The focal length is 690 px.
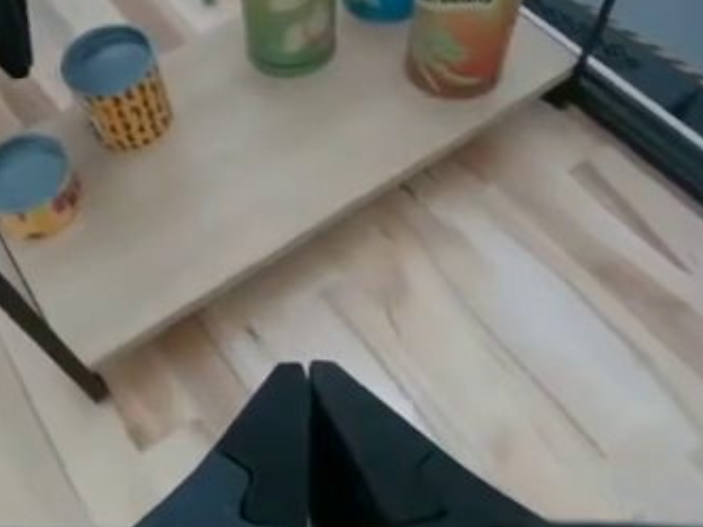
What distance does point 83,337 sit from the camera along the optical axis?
1.312 feet

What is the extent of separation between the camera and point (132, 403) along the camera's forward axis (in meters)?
0.426

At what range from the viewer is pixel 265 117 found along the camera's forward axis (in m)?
0.486

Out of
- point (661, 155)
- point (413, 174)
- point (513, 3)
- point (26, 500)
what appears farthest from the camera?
point (661, 155)

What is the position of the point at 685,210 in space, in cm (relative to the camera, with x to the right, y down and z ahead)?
(22.0, -3.5, 50.6)

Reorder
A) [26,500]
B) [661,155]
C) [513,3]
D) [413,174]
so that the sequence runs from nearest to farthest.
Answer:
[26,500]
[513,3]
[413,174]
[661,155]

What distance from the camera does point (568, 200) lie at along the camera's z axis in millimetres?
509

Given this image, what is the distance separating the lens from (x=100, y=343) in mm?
399

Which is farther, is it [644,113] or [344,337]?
[644,113]

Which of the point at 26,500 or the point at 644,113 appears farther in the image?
the point at 644,113

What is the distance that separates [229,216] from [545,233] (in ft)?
0.704

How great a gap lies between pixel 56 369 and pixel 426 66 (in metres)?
0.319

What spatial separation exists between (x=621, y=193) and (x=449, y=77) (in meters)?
0.147

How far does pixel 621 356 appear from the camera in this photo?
17.77 inches

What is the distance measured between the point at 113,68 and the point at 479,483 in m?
0.436

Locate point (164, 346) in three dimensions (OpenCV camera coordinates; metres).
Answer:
(-0.125, 0.055, 0.446)

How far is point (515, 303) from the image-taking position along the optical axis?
1.535 ft

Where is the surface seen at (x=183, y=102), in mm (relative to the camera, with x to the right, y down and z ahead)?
(-123, -118, 493)

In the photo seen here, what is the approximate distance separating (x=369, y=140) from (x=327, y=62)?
0.078m

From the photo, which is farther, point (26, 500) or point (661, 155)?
point (661, 155)

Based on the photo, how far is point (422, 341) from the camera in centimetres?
45.3

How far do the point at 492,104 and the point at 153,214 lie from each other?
0.792ft

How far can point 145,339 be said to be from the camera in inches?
16.04
